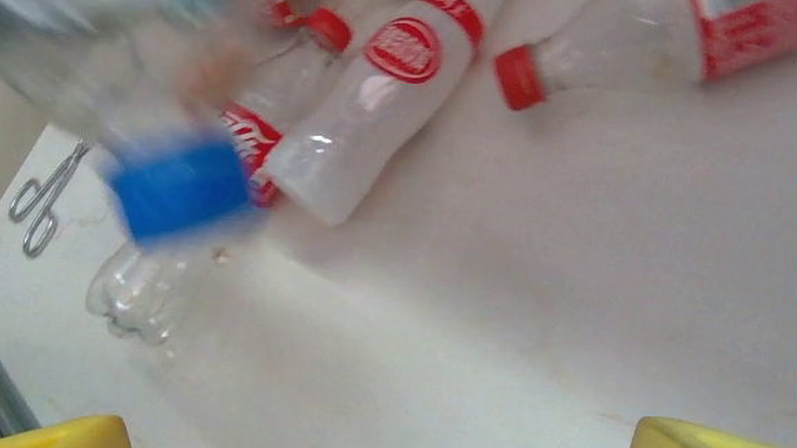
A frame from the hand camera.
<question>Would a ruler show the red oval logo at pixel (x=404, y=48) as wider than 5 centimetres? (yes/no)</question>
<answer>No</answer>
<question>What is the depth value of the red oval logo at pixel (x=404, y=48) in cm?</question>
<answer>28.4 centimetres</answer>
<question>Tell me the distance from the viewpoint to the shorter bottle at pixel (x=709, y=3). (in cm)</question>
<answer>20.9 centimetres</answer>
